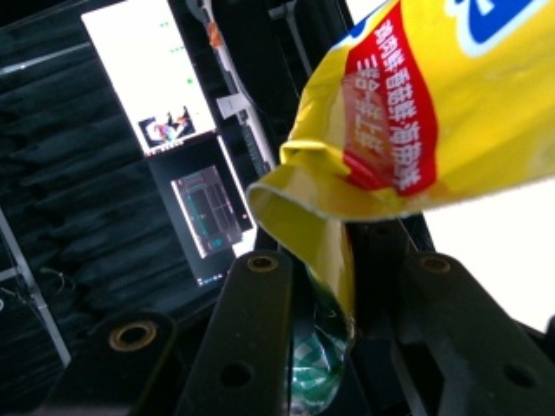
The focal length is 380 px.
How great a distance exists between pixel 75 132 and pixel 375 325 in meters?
2.468

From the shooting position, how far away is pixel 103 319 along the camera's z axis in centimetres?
229.1

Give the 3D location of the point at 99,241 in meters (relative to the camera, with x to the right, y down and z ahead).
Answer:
(-1.027, 0.196, 2.254)

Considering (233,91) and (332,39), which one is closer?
(332,39)

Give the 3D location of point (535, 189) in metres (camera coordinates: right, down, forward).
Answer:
(0.236, -0.017, 0.327)

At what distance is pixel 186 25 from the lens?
168.0 centimetres

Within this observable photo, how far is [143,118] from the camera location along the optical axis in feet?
5.727

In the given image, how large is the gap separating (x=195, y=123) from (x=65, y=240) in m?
1.140

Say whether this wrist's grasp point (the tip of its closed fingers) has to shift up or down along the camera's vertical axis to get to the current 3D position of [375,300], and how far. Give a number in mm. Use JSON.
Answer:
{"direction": "down", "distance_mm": 19}

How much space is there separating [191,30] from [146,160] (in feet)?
2.031

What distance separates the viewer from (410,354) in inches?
2.94

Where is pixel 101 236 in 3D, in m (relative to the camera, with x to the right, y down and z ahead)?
(-1.016, 0.166, 2.252)

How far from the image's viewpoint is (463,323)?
0.193 feet

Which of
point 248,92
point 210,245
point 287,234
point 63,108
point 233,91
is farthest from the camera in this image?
point 63,108

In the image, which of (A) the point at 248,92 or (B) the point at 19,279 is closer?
(A) the point at 248,92

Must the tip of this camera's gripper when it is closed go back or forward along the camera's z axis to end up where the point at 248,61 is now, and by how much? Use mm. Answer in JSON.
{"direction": "forward", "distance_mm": 1102}

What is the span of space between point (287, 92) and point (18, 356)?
2230 mm

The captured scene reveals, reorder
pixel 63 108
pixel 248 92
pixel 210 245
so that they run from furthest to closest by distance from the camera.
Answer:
pixel 63 108 → pixel 210 245 → pixel 248 92

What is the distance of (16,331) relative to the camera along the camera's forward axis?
2.261m

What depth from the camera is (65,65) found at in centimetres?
219.0

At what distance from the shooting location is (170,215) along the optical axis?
6.011 feet

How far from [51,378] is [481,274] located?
2587mm

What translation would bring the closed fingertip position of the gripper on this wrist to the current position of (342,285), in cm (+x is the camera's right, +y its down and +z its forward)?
(-0.4, 1.4, -3.1)

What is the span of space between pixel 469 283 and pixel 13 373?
9.441ft

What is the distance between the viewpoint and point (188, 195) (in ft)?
5.963

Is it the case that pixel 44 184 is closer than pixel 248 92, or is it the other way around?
pixel 248 92

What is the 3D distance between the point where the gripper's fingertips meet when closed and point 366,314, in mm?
33
